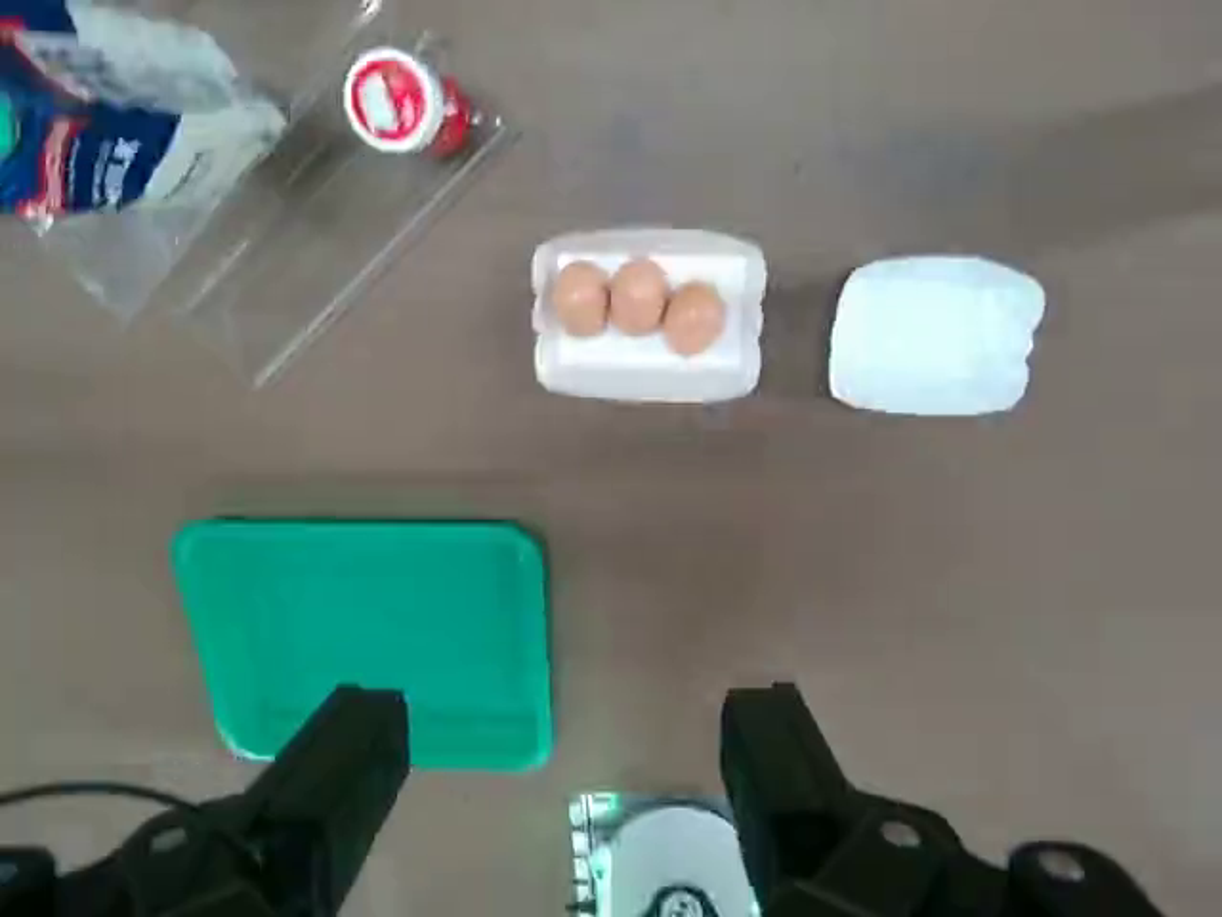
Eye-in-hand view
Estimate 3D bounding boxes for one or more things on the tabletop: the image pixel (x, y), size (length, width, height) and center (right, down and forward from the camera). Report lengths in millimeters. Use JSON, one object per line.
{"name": "white food container", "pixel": [611, 365], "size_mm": [169, 123, 29], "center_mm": [29, -108, 562]}

